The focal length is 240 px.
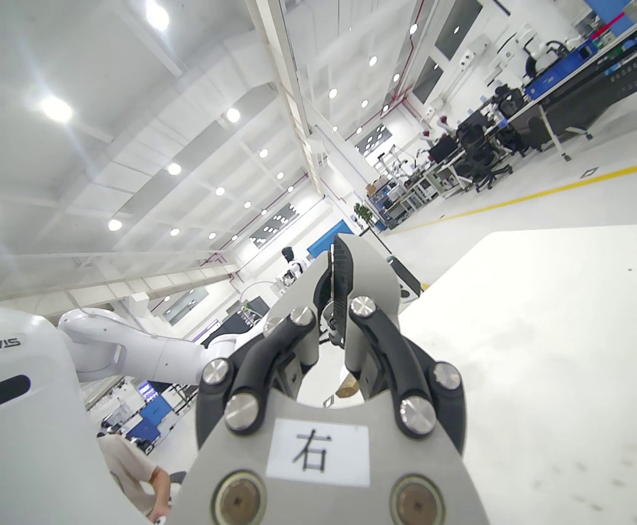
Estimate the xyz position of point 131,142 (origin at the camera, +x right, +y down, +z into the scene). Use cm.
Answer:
(-230.5, -128.1, 271.7)

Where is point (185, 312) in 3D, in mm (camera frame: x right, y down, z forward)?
(-3287, 1542, 5613)

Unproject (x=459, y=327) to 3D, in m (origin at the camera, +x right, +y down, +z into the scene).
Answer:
(0.261, 0.150, 0.446)

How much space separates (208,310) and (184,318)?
0.60m

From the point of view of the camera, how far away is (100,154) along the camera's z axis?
262.6cm

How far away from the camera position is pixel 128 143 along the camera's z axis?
2699mm

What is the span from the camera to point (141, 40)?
6.677 ft

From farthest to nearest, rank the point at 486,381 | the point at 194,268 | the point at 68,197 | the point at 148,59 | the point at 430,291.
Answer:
the point at 194,268 > the point at 68,197 > the point at 148,59 > the point at 430,291 > the point at 486,381

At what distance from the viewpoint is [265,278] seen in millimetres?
5798

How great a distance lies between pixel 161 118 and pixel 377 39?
3.76 metres

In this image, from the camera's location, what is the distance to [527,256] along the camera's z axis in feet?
1.49

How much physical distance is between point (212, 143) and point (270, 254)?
2.96 meters

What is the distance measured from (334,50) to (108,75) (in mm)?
2972

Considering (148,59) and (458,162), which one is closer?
(148,59)

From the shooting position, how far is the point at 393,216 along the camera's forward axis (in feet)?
19.67

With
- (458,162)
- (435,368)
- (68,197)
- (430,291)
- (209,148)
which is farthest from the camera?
(458,162)

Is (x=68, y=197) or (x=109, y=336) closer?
(x=109, y=336)

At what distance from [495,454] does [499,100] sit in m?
4.72

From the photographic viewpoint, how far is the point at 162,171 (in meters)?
3.37

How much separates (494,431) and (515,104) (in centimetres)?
449.9

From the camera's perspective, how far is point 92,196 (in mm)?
2884

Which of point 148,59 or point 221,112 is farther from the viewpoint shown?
point 221,112

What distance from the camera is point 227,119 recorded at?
3.44 m
